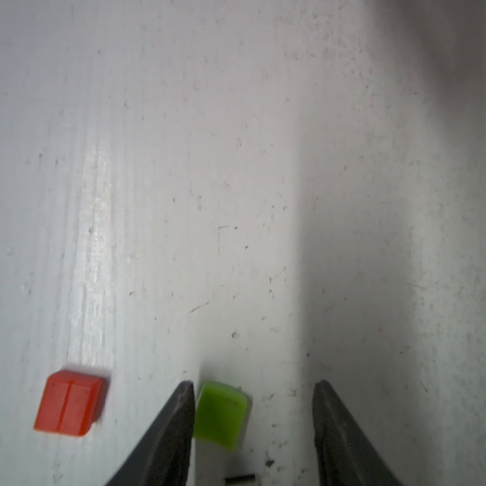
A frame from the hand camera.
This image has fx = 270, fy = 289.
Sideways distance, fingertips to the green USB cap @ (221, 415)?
left: 13mm
